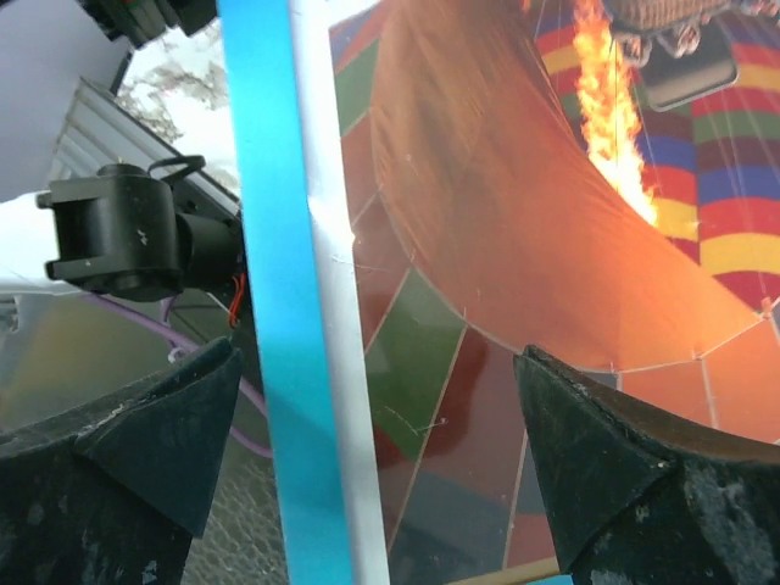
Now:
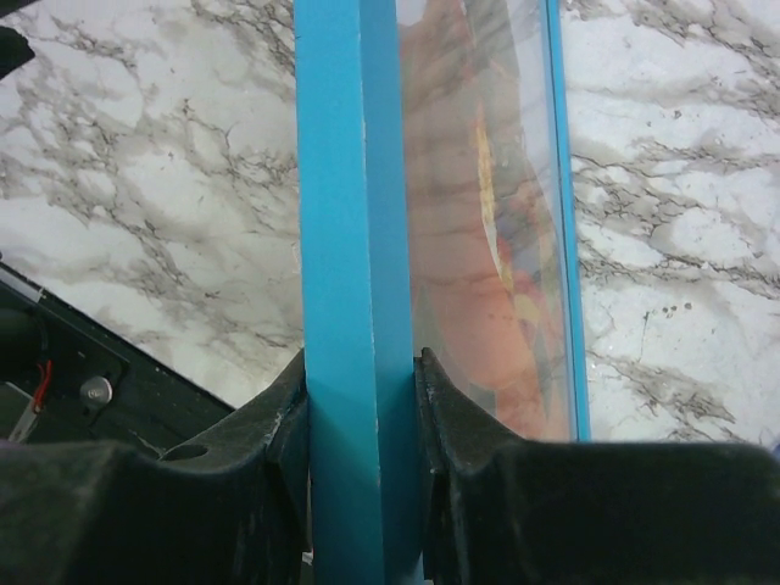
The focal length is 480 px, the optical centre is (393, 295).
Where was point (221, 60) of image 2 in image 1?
out of view
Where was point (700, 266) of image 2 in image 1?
out of view
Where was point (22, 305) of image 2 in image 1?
[221, 216]
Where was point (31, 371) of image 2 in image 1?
[228, 283]
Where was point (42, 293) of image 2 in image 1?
[238, 205]
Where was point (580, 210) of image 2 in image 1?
out of view
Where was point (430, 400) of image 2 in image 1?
on the gripper
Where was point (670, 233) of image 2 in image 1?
out of view
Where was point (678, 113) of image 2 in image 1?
out of view
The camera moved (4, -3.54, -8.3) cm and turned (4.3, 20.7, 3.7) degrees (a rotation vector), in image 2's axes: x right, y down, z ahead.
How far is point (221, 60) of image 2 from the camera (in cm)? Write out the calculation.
Match in image 1: out of view, so can't triangulate
Depth by eye: about 44.5 cm
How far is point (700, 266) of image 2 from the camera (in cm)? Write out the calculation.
Match in image 1: out of view, so can't triangulate
Depth by eye: about 40.1 cm
